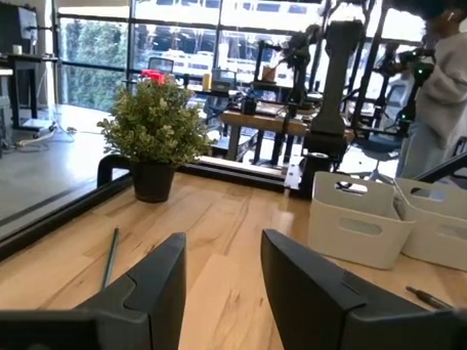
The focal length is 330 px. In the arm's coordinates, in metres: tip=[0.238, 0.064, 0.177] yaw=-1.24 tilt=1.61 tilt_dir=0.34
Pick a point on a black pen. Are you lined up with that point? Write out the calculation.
Black pen: at (424, 296)
Where the gripper would land if lowered vertically: below the picture
Offset right in the picture ≈ 0.309 m
Offset up in the picture ≈ 0.263 m
Picture right, in the arm's axes = (cos(yaw), sin(yaw)) = (cos(-1.24), sin(-1.24)) = (0.325, -0.946)
Picture up, in the arm's axes = (-sin(yaw), cos(yaw)) = (0.946, 0.325)
Move = offset right · picture right + offset up · picture up = 0.309 · (0.325, -0.946) + 0.263 · (0.946, 0.325) = (0.349, -0.207) m
Target = tip + move = (0.238, 0.064) + (0.349, -0.207) = (0.587, -0.143) m
Distance to move = √(0.349² + (-0.207)²) = 0.406 m
Lined up (within 0.02 m)? 0.406 ≥ 0.02, so no
